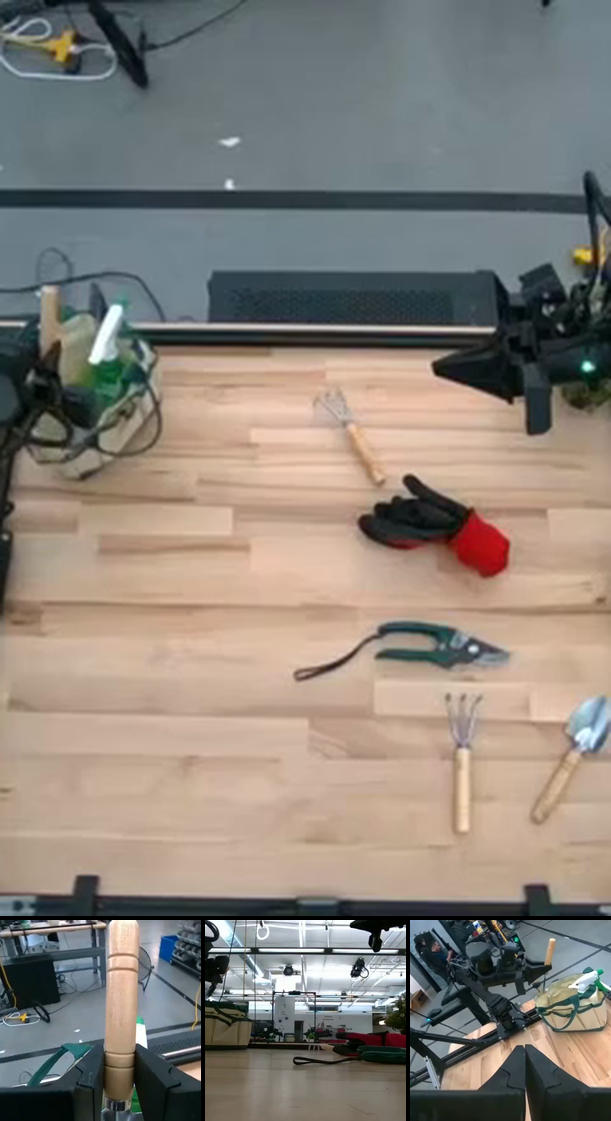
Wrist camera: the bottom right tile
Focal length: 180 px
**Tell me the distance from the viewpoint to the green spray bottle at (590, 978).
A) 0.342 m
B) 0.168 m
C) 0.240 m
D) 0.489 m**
D

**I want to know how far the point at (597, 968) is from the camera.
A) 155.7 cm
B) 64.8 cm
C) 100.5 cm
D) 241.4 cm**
D

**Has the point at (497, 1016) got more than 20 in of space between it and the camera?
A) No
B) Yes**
B

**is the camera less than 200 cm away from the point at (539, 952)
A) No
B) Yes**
A

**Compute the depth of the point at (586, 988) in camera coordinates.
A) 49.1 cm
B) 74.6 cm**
A

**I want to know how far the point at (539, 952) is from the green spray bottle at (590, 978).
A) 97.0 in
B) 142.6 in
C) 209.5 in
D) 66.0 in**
B

